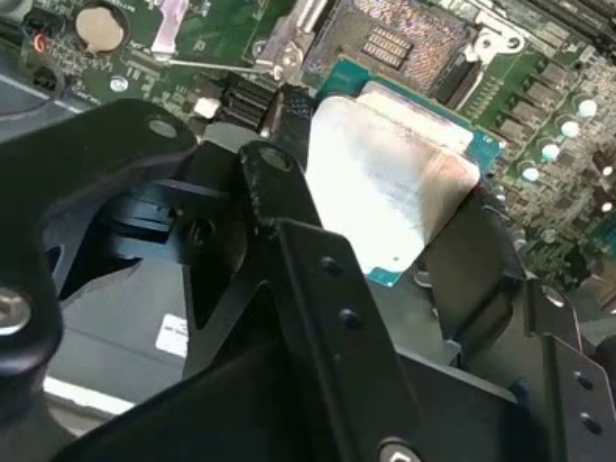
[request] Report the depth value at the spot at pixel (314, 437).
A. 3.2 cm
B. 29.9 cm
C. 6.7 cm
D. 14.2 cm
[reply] C. 6.7 cm
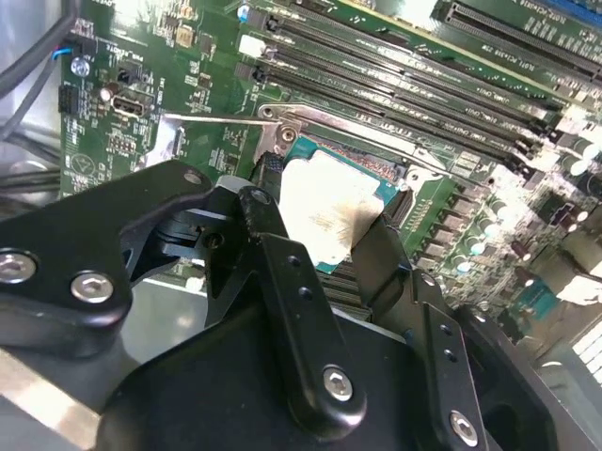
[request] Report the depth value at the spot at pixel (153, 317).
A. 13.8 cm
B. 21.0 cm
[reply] B. 21.0 cm
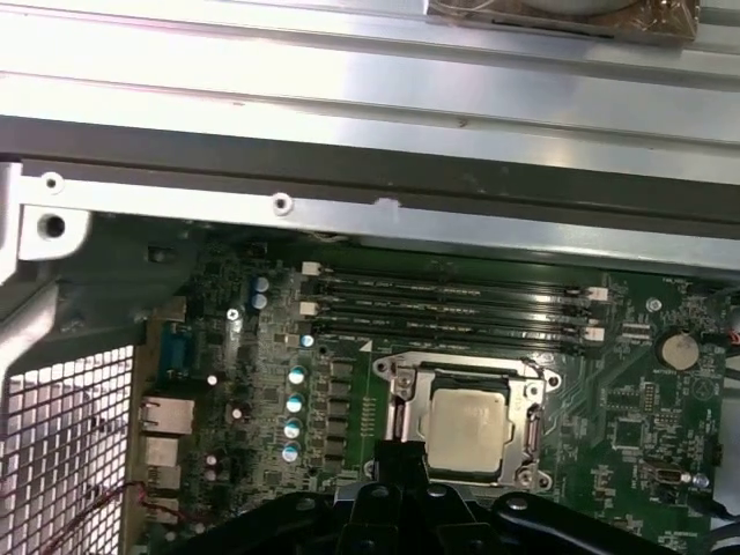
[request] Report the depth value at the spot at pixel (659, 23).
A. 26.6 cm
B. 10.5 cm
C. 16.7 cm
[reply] A. 26.6 cm
